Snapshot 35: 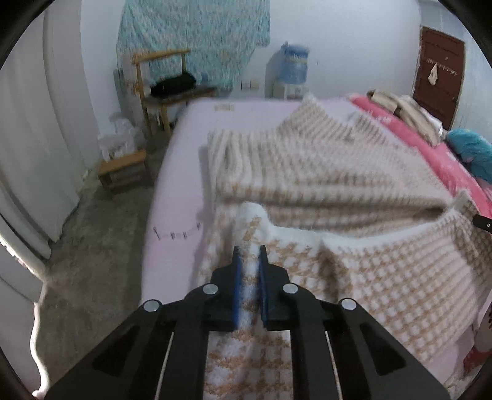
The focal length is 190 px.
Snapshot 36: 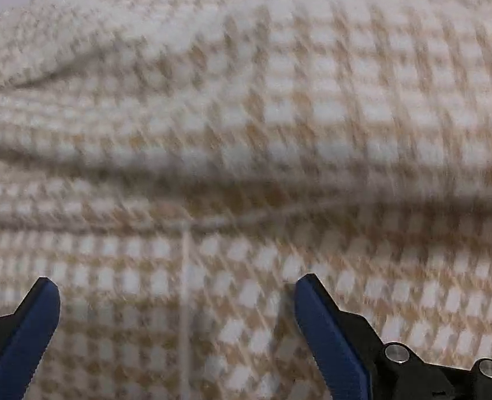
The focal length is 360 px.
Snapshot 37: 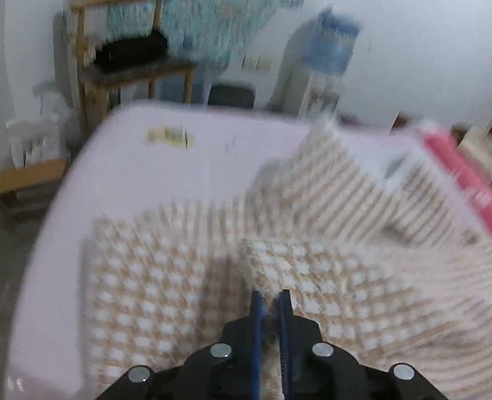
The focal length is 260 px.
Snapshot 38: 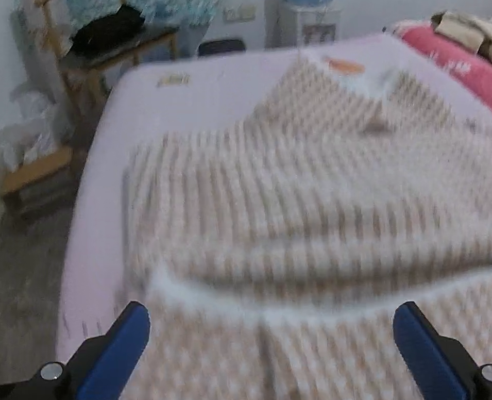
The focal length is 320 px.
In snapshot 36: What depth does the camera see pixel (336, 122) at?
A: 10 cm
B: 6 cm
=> A
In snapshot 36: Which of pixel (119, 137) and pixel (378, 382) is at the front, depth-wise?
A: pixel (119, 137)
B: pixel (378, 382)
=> B
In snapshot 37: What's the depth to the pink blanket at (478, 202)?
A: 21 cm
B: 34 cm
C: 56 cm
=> B
